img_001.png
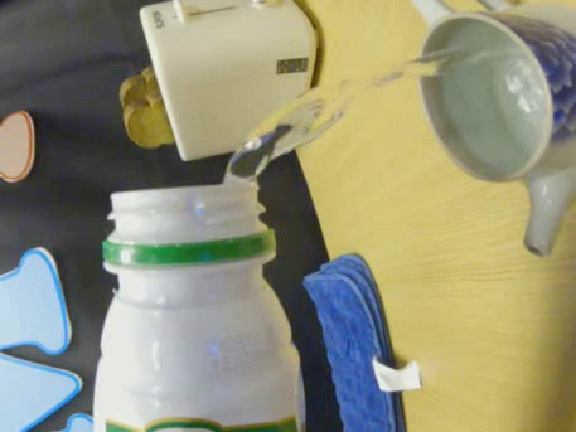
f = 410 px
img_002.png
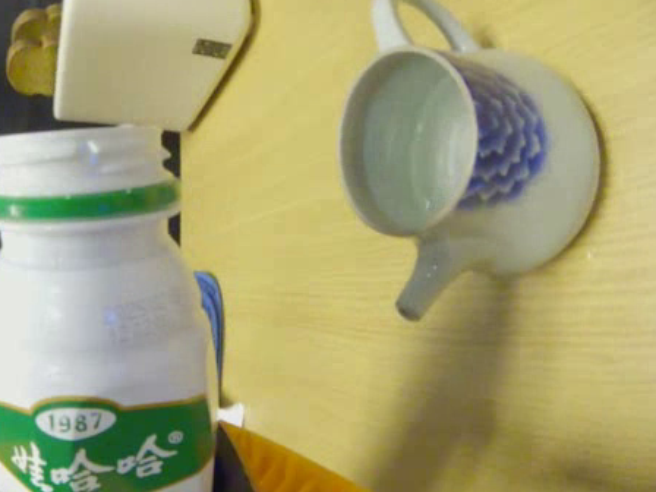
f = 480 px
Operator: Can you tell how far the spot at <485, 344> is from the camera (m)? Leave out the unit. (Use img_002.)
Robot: 0.195
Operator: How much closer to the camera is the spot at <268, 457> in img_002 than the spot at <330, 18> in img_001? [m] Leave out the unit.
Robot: 0.219
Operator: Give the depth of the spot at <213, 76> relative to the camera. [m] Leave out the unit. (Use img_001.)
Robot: 0.363
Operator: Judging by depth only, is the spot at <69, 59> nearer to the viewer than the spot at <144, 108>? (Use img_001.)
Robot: No.
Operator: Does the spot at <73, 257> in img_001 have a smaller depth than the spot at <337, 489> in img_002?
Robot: No.
